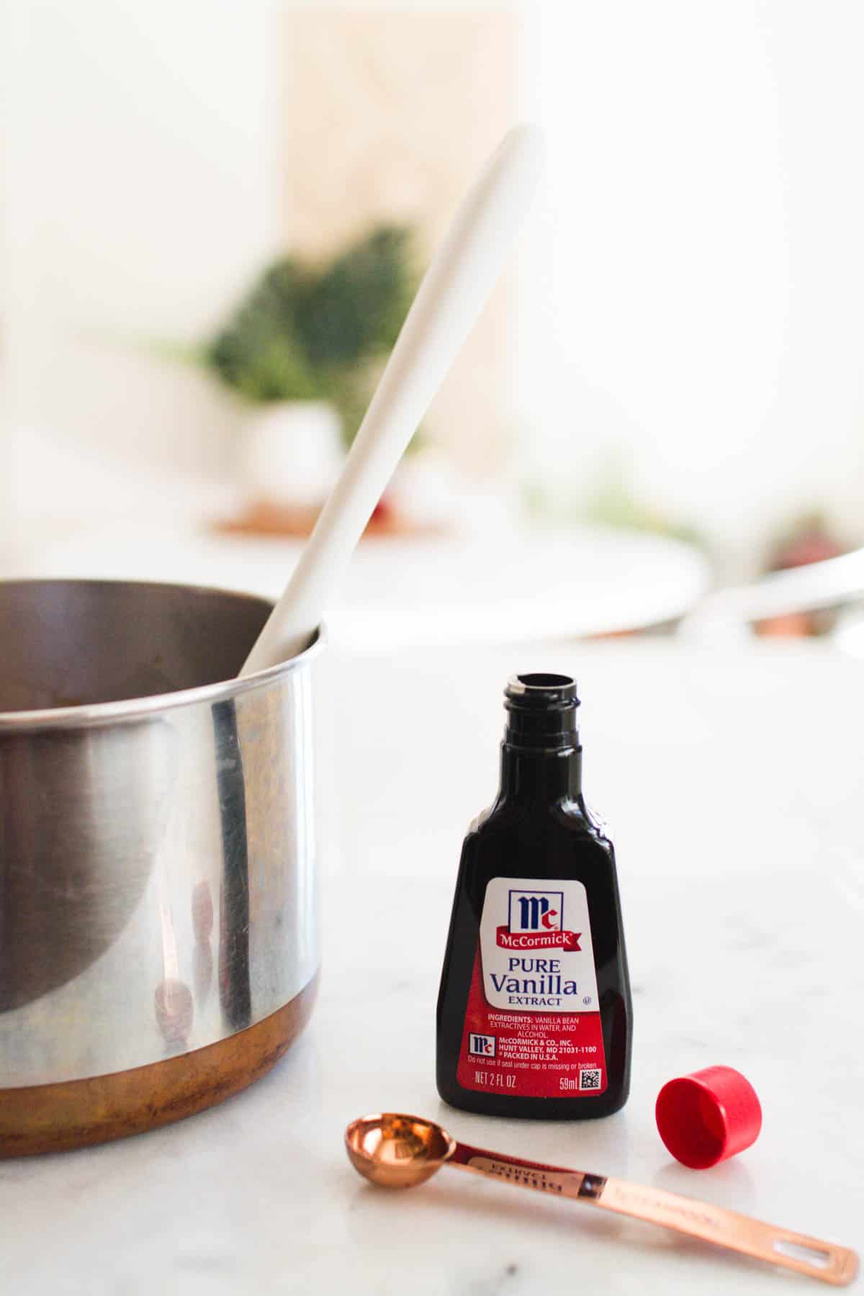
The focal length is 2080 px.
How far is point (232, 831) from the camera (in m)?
0.497
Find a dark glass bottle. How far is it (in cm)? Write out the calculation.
Pixel: (538, 936)
Opposite edges: (534, 1114), (541, 675)
Apparent size = sqrt((541 - 534)^2 + (1114 - 675)^2) = 439 px
True size: about 10.7 cm
Distance = focal length * true size / apparent size = 2080 * 10.7 / 439 = 50.7 cm
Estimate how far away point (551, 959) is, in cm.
50.7
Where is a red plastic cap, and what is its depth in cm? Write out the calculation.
Pixel: (708, 1116)
Opposite edges: (659, 1135), (755, 1095)
Apparent size = sqrt((755 - 659)^2 + (1135 - 1095)^2) = 104 px
True size: about 2.5 cm
Distance = focal length * true size / apparent size = 2080 * 2.5 / 104 = 50.0 cm
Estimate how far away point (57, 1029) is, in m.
0.478
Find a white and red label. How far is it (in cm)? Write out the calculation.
Pixel: (534, 994)
Opposite edges: (534, 880), (534, 1095)
Apparent size = 1095 - 880 = 215 px
True size: about 5.3 cm
Distance = focal length * true size / apparent size = 2080 * 5.3 / 215 = 51.3 cm
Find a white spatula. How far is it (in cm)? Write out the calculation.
Pixel: (407, 382)
Opposite edges: (248, 674), (535, 129)
Apparent size = sqrt((535 - 248)^2 + (674 - 129)^2) = 616 px
True size: about 14.4 cm
Distance = focal length * true size / apparent size = 2080 * 14.4 / 616 = 48.6 cm
